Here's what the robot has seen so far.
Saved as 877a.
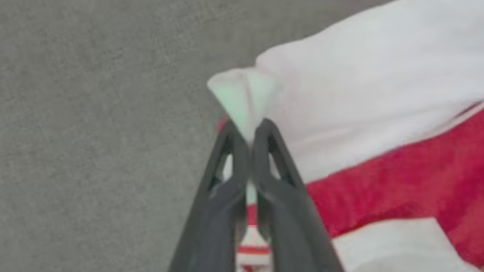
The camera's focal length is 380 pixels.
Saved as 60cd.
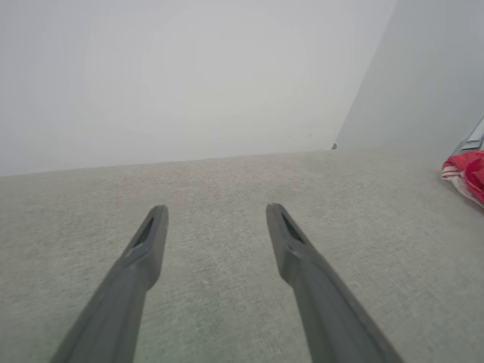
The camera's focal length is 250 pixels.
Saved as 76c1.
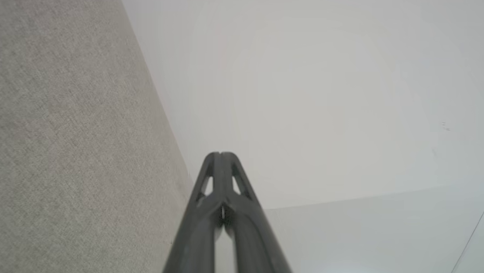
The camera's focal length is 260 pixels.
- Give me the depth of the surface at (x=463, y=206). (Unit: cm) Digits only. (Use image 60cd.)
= 32.9
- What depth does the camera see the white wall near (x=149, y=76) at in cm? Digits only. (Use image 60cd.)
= 37.8
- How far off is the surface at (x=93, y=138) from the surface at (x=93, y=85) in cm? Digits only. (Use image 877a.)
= 2.7
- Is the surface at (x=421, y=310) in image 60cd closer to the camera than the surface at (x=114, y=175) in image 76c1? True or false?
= True.
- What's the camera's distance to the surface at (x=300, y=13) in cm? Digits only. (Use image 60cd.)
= 45.3
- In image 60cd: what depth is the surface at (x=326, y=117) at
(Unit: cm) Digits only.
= 65.6
